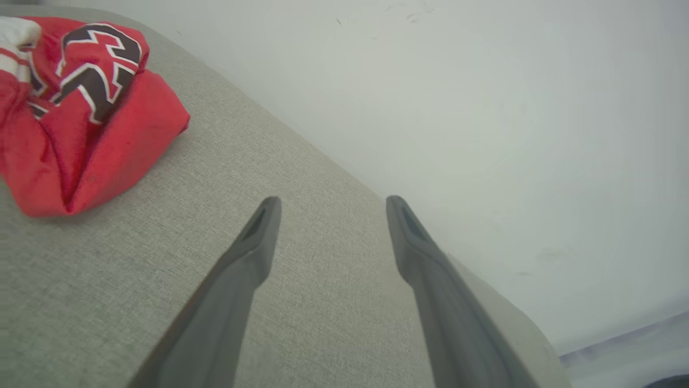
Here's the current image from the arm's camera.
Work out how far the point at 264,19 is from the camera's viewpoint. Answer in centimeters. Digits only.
52.9
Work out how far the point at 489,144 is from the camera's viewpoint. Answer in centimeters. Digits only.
60.1
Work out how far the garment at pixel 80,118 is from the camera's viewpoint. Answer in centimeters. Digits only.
15.8
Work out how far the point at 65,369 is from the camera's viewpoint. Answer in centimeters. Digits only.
12.4
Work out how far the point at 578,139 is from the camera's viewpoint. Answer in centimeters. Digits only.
57.0
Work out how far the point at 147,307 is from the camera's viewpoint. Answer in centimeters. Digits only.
16.1
